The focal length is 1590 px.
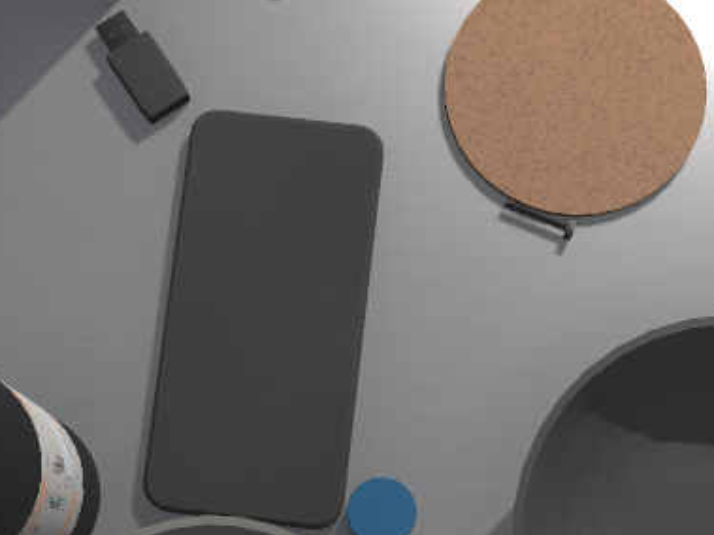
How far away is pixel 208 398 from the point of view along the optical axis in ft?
1.75

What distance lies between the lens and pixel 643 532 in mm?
533

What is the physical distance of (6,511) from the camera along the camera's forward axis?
39.4cm

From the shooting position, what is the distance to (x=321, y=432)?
533mm

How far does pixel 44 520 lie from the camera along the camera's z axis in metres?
0.44

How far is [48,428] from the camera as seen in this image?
45.1cm

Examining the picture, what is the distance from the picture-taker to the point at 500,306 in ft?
1.81

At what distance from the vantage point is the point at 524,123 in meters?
0.56
